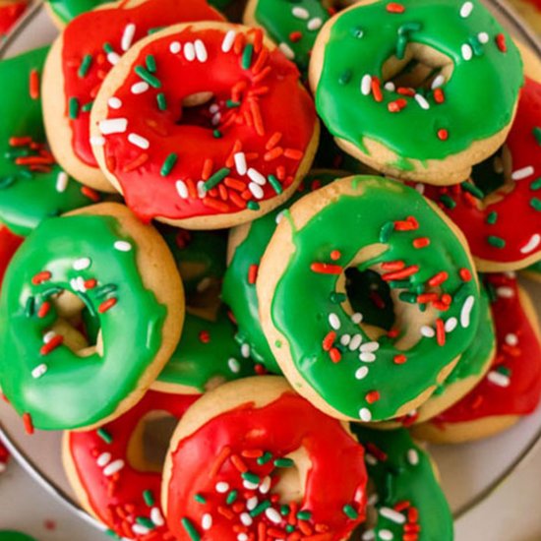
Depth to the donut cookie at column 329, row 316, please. That's 11.4 in.
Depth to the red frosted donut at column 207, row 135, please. That's 11.6 in.
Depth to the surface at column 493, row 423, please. That's 13.2 in.
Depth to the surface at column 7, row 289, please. That's 12.3 in.
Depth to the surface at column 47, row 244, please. That's 12.0 in.
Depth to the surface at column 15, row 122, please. That's 12.7 in.
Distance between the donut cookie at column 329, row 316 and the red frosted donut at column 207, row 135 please It's about 2.1 in.
